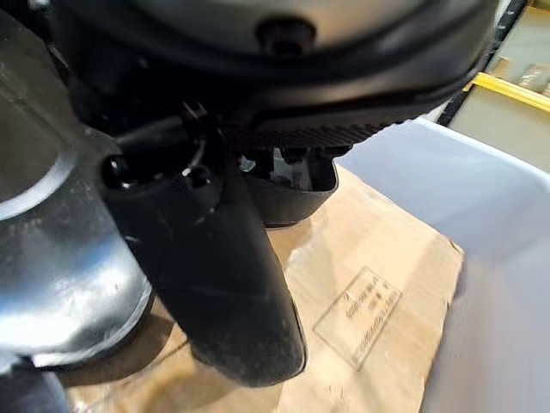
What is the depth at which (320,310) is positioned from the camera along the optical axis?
0.158 meters

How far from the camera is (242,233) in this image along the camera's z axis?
6.8cm

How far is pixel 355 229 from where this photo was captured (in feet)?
0.718

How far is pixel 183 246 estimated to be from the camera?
0.207 ft

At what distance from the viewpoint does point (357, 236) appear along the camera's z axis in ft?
0.702

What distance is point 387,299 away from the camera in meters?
0.179

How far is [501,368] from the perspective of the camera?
0.369 feet

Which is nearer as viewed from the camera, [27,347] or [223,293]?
[223,293]

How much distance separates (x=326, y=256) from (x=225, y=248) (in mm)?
137

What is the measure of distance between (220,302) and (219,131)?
0.045 meters

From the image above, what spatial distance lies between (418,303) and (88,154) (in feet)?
0.751

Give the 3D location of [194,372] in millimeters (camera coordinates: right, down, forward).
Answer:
(-36, 72, 119)

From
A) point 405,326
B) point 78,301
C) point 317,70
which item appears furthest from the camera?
point 405,326

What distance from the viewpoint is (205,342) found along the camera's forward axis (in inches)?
3.05

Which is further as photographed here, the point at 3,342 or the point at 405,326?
the point at 405,326

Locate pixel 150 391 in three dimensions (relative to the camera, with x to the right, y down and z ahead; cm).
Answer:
(-5.2, 7.5, 10.9)

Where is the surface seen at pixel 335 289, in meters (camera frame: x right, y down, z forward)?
(0.041, 0.050, 0.173)

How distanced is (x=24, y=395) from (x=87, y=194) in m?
0.096

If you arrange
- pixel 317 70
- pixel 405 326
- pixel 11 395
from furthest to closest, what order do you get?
1. pixel 405 326
2. pixel 11 395
3. pixel 317 70

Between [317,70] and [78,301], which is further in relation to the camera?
[78,301]

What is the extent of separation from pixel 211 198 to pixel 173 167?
1.1cm

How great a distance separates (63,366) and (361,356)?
139 mm

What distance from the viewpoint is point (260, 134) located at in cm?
6.3
